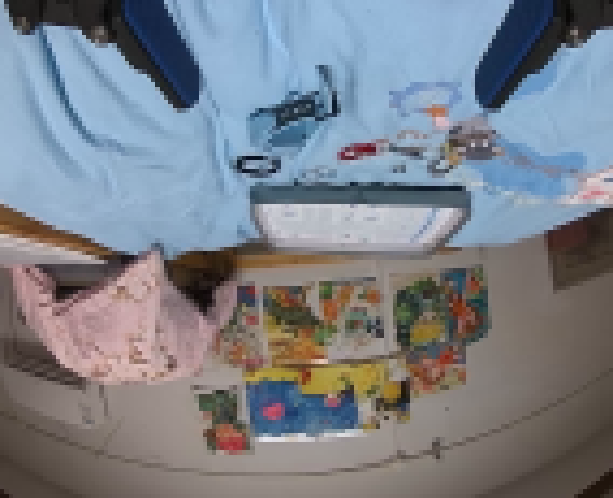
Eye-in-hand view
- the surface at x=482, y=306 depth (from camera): 1.42 meters
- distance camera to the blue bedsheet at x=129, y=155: 0.24 meters
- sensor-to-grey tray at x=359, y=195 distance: 0.46 meters
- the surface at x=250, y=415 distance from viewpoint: 1.37 meters
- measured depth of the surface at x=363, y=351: 1.40 meters
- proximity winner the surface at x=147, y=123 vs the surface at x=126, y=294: the surface at x=147, y=123
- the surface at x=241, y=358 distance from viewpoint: 1.40 meters
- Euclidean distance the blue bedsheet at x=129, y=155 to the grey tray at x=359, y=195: 0.32 meters
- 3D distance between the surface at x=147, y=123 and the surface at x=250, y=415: 1.45 meters
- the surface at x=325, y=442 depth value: 1.36 meters
